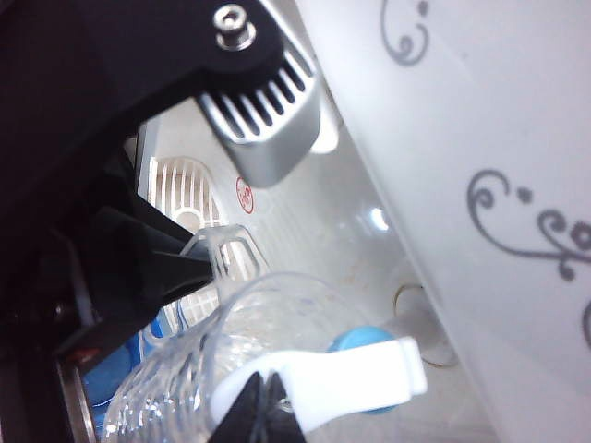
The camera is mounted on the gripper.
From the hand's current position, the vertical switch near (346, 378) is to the right.
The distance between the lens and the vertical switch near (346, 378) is 9.9 cm.
